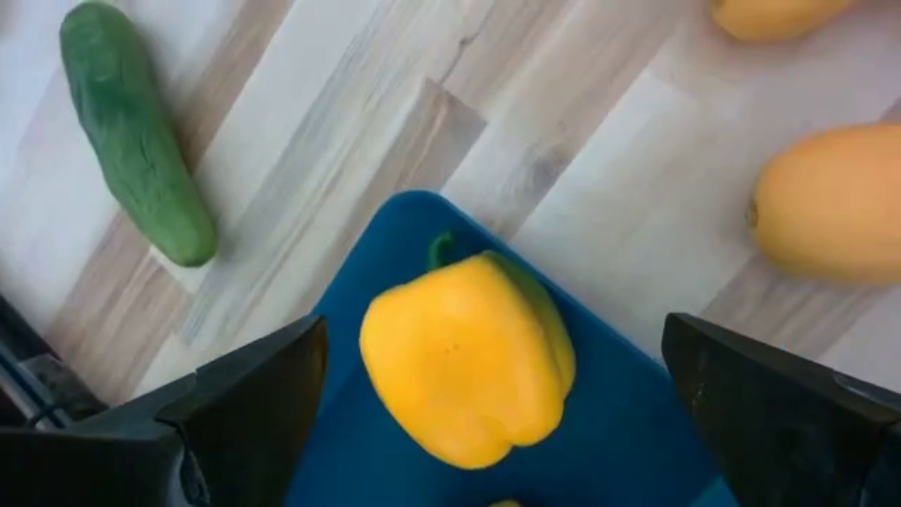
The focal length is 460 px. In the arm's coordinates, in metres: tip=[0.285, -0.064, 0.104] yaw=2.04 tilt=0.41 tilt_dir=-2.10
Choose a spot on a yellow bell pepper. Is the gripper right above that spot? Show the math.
Yellow bell pepper: at (472, 354)
Going straight down, the gripper lands at: (517, 311)
Gap right in the picture ≈ -0.016 m
Gap up in the picture ≈ -0.013 m
Picture right, in the arm's axes = (cos(yaw), sin(yaw)) = (cos(2.04), sin(2.04)) = (-0.452, 0.892)
Picture up, in the arm's axes = (-sin(yaw), cos(yaw)) = (-0.892, -0.452)
Move = gap right * picture right + gap up * picture up = -0.016 * (-0.452, 0.892) + (-0.013) * (-0.892, -0.452) = (0.019, -0.008) m
New position = tip + move = (0.285, -0.064) + (0.019, -0.008) = (0.304, -0.072) m
Length of the move = sqrt(0.019^2 + (-0.008)^2) = 0.021 m
Lined up (within 0.02 m)? 0.021 >= 0.02, so no
